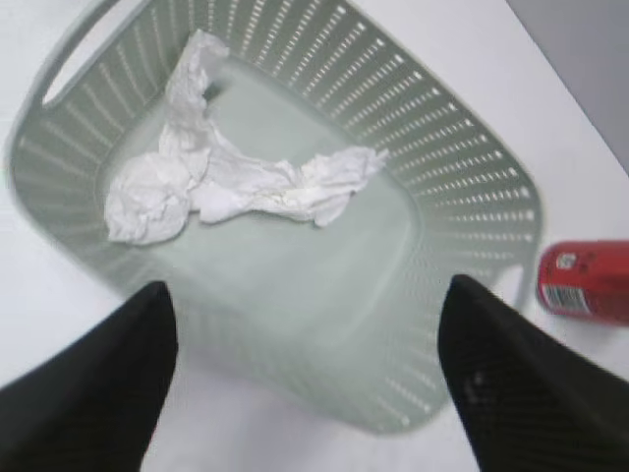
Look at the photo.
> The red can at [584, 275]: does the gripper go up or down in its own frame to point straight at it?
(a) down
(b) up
(a)
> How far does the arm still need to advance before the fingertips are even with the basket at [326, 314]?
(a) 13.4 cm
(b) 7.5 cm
(a)
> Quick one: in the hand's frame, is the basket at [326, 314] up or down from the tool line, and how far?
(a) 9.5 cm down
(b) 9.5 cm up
(a)
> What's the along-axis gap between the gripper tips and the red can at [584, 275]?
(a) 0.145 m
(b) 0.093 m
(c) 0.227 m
(a)
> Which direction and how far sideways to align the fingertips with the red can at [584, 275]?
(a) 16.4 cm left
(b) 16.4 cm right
(b)
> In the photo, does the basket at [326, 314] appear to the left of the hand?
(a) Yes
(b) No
(b)
